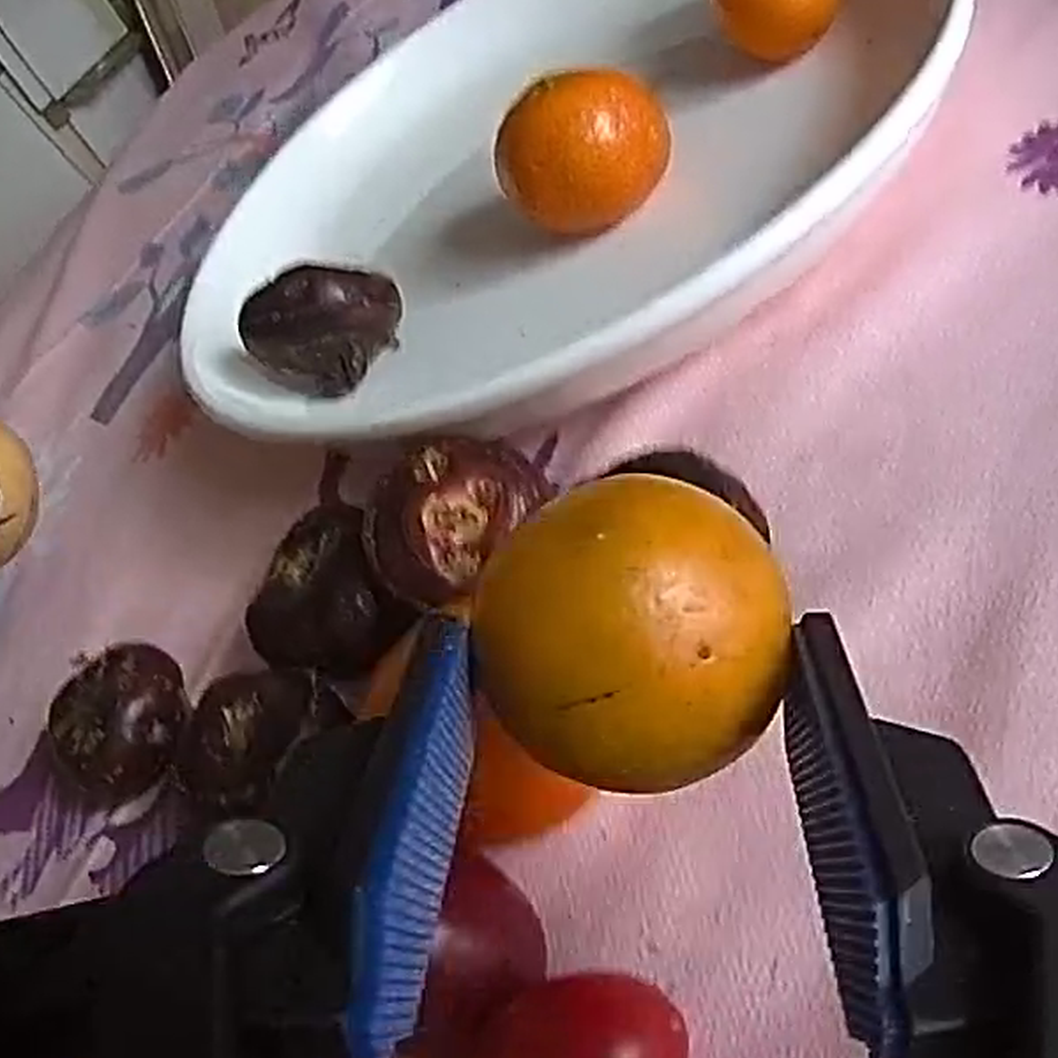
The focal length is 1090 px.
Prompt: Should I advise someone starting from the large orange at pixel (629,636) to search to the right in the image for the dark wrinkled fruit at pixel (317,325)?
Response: No

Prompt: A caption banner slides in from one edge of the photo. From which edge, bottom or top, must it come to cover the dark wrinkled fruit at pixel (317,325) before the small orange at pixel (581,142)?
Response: Bottom

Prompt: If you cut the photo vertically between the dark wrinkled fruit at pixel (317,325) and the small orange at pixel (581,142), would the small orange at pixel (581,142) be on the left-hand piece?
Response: No

